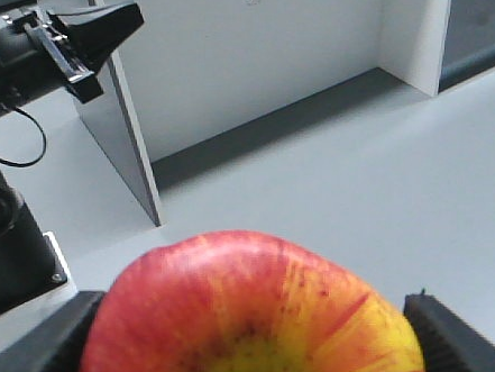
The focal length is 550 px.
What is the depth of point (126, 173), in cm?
180.8
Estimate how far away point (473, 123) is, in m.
2.016
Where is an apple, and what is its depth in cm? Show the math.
Location: (243, 360)
Endpoints: (82, 355), (421, 355)
Size in pixels = 421 - 82 = 339 px
Actual size ~ 5.9 cm
Depth = focal length * actual size / size in pixels = 550 * 5.9 / 339 = 9.6 cm
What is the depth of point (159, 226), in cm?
173.0
